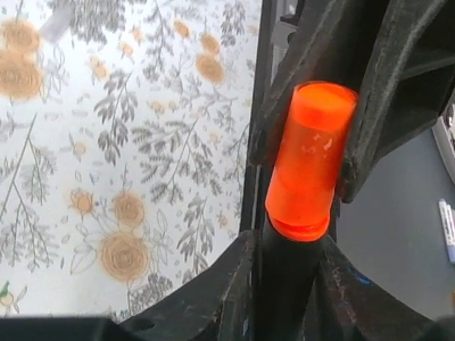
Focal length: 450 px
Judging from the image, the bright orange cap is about 38 mm long.
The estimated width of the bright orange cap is 14 mm.
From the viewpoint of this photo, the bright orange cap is 103 mm away.
